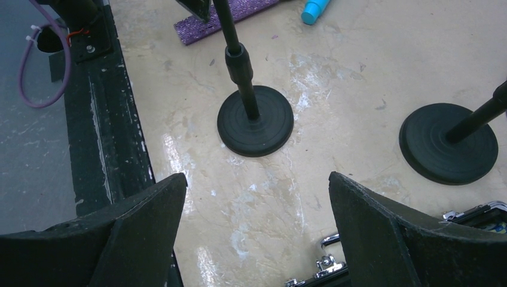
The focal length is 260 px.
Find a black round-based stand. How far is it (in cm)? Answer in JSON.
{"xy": [448, 139], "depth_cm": 31.8}
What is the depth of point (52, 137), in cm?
40.4
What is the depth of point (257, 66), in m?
0.417
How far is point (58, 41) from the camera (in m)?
0.484
